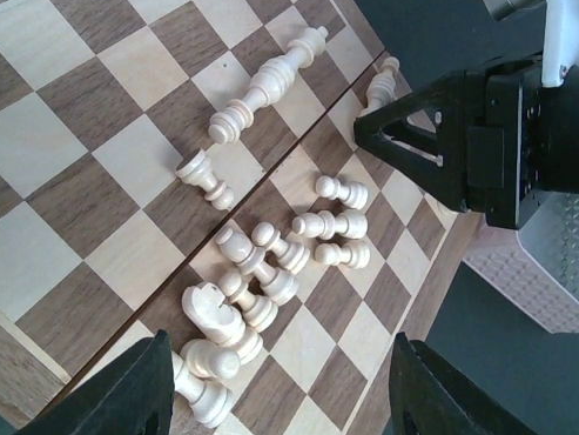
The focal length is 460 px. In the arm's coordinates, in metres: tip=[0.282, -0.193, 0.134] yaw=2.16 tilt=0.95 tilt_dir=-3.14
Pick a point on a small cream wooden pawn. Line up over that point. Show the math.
Small cream wooden pawn: at (293, 254)
Where the gripper would land: (120, 353)
Error right in the picture ≈ 0.071 m
Error up in the picture ≈ 0.045 m
Picture right, in the arm's axes = (cos(yaw), sin(yaw)) = (cos(2.16), sin(2.16)) = (-0.556, 0.831)
Picture up, in the arm's axes = (-sin(yaw), cos(yaw)) = (-0.831, -0.556)
Move = error right × picture right + error up × picture up = 0.071 × (-0.556, 0.831) + 0.045 × (-0.831, -0.556) = (-0.077, 0.034) m
Target = tip + move = (0.282, -0.193) + (-0.077, 0.034) = (0.205, -0.159) m
Length of the move = √((-0.077)² + 0.034²) = 0.084 m
Lined up to begin with (within 0.02 m)? 0.084 ≥ 0.02, so no
